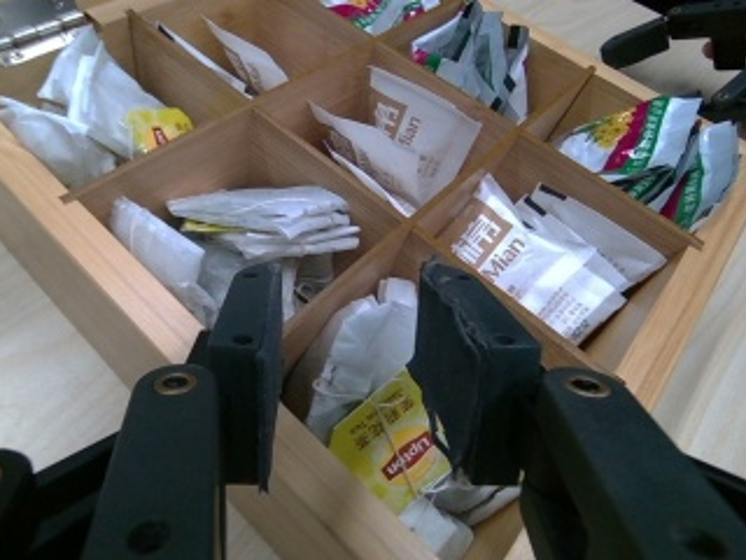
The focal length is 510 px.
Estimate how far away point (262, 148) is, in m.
0.180
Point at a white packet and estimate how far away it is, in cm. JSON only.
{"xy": [252, 64], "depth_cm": 21.4}
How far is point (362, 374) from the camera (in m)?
0.136
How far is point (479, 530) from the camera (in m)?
0.131
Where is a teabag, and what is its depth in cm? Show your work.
Location: (635, 257)
Endpoints: (537, 191), (651, 272)
Size in the image = sqrt((651 - 537)^2 + (272 - 191)^2) = 140 px
Actual size: about 4.8 cm
Depth = focal length * actual size / size in the image = 510 * 4.8 / 140 = 17.5 cm
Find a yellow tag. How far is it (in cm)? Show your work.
Location: (388, 451)
Endpoints: (363, 404), (429, 486)
Size in the image = sqrt((429 - 363)^2 + (486 - 404)^2) = 105 px
Actual size: about 2.6 cm
Depth = focal length * actual size / size in the image = 510 * 2.6 / 105 = 12.6 cm
